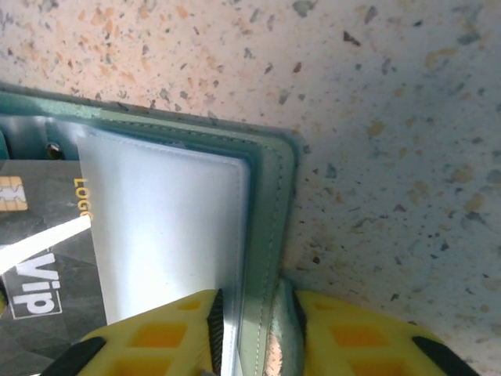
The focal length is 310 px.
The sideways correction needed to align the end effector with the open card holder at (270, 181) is 0.3 cm right.
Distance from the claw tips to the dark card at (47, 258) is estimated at 7.2 cm.
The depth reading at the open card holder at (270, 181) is 7.9 cm.
